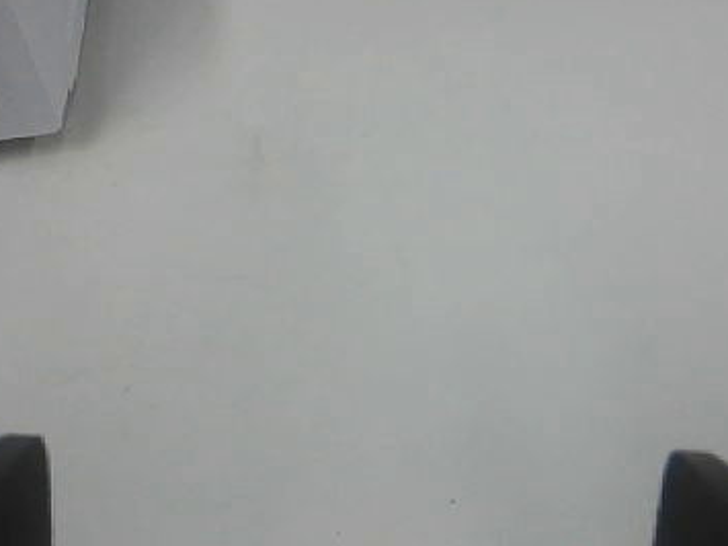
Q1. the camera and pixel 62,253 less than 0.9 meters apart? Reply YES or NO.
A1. YES

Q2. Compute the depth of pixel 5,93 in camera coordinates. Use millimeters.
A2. 498 millimeters

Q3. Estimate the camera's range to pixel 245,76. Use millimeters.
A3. 560 millimeters

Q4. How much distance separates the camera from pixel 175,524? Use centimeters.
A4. 39.4 centimeters

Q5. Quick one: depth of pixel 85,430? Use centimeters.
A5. 42.5 centimeters

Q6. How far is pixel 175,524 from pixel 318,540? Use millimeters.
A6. 56 millimeters

